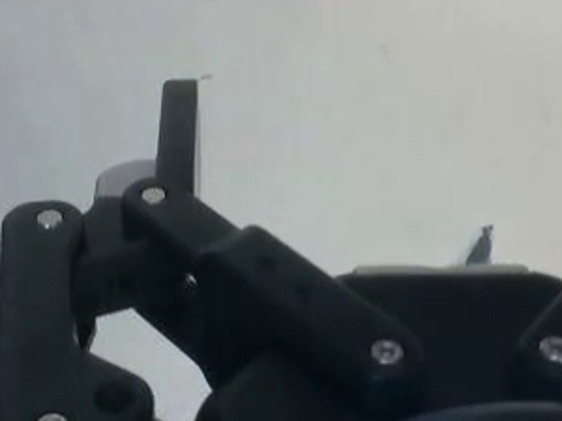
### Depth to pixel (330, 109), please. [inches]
18.6 in

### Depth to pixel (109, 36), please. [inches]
17.3 in

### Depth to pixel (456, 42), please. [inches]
18.0 in

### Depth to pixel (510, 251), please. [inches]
20.9 in

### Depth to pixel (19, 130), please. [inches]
18.3 in

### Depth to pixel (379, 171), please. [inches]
19.5 in

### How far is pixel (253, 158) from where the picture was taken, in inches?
19.0 in

